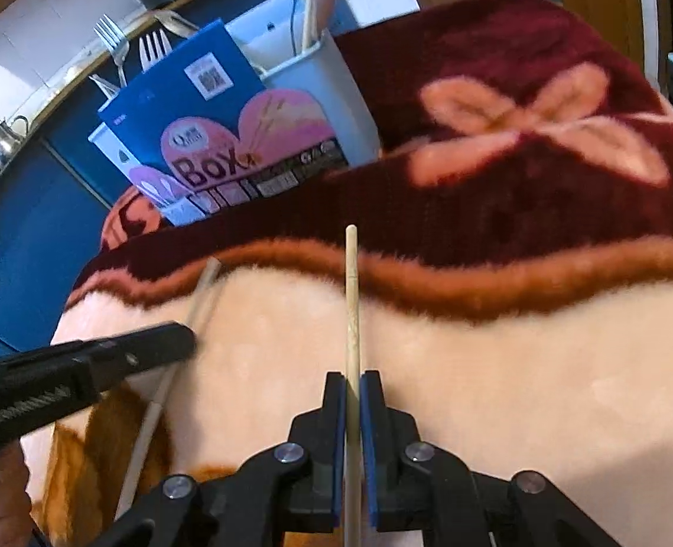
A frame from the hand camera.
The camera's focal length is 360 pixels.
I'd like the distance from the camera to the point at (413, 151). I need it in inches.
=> 7.6
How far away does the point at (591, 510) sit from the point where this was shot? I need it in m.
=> 0.069
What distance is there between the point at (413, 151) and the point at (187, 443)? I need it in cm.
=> 19.5
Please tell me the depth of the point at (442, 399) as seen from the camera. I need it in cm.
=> 11.3
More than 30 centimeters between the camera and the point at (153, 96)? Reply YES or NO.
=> NO.
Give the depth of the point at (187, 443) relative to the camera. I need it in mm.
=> 151
